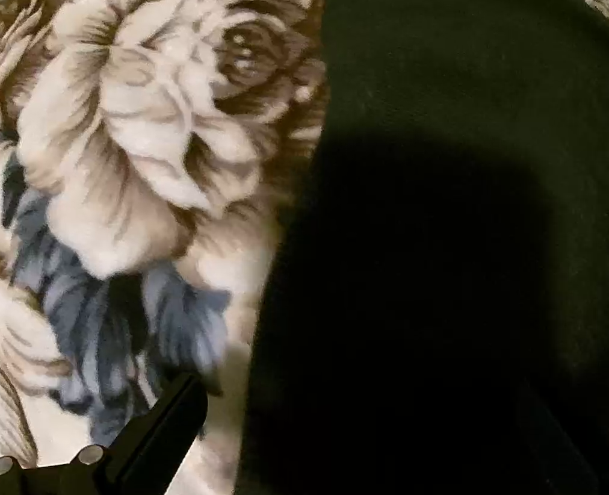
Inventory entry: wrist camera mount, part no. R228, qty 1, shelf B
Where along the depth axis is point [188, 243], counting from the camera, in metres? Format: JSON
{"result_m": 0.150}

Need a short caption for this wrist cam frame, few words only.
Gripper above printed and dark fabric

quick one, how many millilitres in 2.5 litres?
2500 ml

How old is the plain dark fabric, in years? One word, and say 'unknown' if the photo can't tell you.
Unknown

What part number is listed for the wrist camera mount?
The wrist camera mount is listed as part no. R228.

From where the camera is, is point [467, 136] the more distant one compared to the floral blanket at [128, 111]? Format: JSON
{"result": false}

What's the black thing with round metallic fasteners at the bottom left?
It looks like one of the gripper's own fingers.

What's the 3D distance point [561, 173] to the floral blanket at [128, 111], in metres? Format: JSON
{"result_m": 0.195}

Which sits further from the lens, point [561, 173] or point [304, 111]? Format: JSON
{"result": "point [304, 111]"}

